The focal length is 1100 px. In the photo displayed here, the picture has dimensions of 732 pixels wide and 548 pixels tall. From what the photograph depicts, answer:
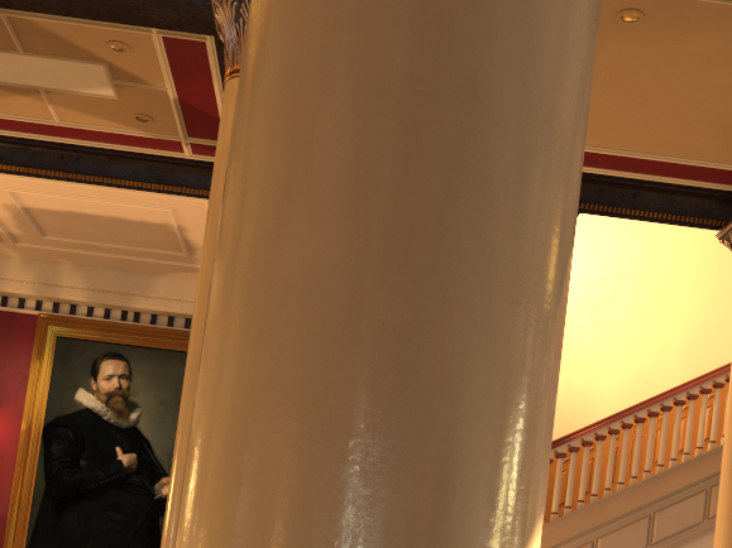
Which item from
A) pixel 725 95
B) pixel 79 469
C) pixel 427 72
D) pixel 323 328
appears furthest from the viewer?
pixel 79 469

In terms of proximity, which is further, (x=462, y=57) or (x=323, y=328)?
(x=462, y=57)

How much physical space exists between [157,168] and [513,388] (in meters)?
10.1

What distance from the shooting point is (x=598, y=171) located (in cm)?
995

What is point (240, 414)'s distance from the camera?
3.10 ft

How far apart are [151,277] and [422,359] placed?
14.2 meters

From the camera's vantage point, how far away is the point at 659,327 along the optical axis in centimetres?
1556

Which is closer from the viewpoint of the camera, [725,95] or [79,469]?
[725,95]

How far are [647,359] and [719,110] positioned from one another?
720 centimetres

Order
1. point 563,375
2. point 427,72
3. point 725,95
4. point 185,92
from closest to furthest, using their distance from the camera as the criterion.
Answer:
point 427,72, point 725,95, point 185,92, point 563,375

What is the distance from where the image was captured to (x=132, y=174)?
10.8 metres

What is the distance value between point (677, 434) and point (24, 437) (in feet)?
27.4

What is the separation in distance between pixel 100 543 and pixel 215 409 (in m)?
13.9

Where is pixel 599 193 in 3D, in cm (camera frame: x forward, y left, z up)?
(1010, -204, 68)

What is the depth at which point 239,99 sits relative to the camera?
111 cm

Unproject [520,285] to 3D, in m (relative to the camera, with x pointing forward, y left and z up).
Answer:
(0.98, -0.13, -0.01)

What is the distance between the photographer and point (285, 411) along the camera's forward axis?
36.3 inches

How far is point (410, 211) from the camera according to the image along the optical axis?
3.14 ft

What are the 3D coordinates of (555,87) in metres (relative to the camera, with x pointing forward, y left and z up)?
(1.05, -0.17, 0.16)

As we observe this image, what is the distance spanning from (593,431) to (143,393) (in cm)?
637

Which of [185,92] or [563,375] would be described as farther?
[563,375]

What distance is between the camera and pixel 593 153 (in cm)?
968

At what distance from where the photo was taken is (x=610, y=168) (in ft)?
32.5
